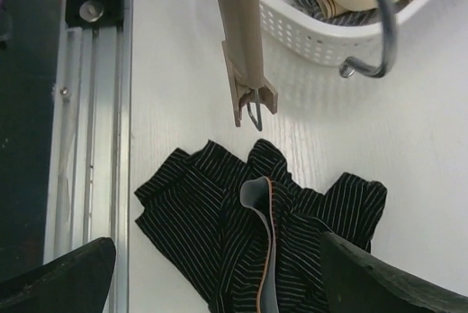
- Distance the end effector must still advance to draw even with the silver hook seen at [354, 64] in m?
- ~0.261 m
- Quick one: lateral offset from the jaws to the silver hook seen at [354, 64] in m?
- Right 0.137 m
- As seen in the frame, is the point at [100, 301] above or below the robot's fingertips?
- Below
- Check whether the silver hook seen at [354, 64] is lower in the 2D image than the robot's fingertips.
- No
